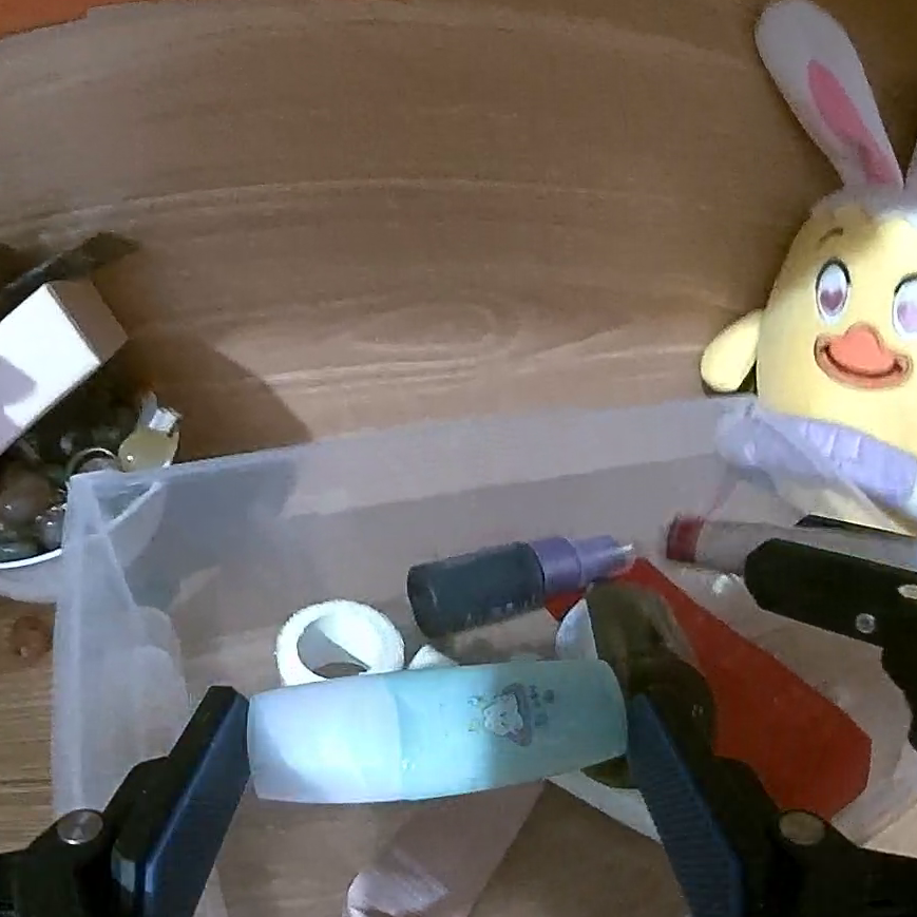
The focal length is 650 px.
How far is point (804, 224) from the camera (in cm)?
27.1
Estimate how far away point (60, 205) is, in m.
0.197
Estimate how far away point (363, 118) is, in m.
0.215
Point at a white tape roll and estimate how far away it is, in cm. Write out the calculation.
Pixel: (328, 637)
Edge pixels: (275, 648), (397, 630)
Span in pixels = √((397 - 275)² + (648 - 630)²) = 123 px
Actual span ≈ 3.8 cm
Distance from the camera = focal length · actual span / span in pixels = 650 · 3.8 / 123 = 20.1 cm
